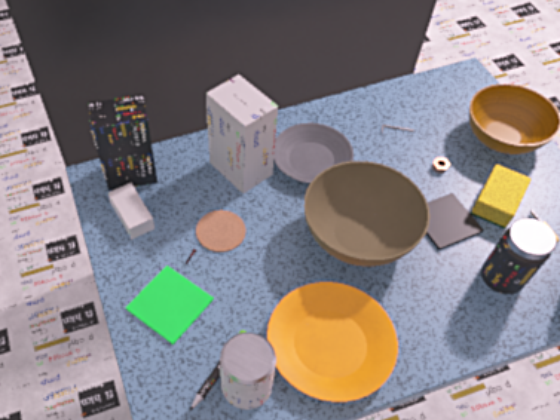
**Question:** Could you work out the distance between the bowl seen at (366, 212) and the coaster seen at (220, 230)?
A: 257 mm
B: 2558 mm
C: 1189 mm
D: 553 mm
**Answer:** A

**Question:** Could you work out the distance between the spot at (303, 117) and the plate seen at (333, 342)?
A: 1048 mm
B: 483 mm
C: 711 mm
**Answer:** B

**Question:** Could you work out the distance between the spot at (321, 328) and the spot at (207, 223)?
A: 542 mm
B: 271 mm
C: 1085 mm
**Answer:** B

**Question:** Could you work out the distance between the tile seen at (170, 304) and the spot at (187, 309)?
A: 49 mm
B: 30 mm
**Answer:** B

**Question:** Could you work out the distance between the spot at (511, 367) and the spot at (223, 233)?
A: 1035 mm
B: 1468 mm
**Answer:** A

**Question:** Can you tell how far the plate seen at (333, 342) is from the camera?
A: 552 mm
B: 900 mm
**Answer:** B

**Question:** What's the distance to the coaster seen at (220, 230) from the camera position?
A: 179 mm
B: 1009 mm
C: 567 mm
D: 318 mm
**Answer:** B

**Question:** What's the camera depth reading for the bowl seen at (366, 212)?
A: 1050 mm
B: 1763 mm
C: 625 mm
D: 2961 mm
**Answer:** A

